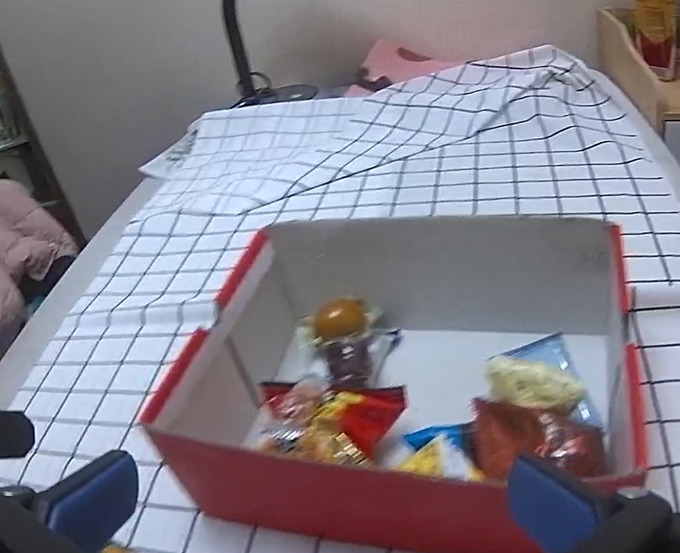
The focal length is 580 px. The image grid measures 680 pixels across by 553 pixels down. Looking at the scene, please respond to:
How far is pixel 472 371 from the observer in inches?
17.40

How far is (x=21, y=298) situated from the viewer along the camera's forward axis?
1031 mm

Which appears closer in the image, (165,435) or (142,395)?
(165,435)

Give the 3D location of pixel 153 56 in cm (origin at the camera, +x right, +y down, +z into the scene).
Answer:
(-38.2, -46.3, 111.1)

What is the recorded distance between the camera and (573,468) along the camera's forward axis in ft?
0.98

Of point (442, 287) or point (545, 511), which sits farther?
point (442, 287)

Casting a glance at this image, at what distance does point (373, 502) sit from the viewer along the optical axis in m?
0.29

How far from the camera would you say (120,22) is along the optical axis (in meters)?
1.07

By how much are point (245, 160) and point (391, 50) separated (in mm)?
382

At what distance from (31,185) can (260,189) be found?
9.327 feet

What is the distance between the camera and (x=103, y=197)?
4.428ft

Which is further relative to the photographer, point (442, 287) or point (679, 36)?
point (679, 36)

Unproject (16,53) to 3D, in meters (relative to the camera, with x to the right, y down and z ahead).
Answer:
(-0.743, -0.531, 1.134)

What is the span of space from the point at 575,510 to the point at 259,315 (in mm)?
375

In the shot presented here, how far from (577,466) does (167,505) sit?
28.8 cm

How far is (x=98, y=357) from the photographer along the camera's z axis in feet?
1.83

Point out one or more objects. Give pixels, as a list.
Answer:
- yellow packet [439,460]

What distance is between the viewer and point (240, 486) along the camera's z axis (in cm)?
32.5
